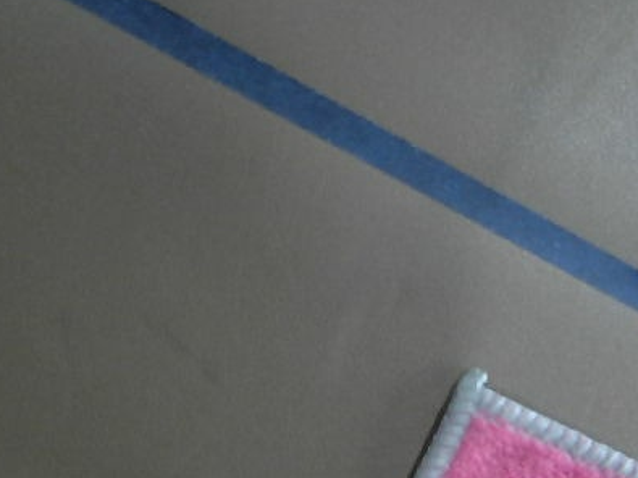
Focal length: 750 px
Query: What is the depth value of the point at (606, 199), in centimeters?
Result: 19.8 cm
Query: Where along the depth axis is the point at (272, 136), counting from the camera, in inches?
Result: 7.4 in
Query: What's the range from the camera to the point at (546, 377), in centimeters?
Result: 19.1 cm
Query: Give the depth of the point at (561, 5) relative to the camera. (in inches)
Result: 8.0 in
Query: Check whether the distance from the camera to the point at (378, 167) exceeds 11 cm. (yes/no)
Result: yes
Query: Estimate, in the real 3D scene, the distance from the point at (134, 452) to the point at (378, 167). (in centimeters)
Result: 9.0 cm
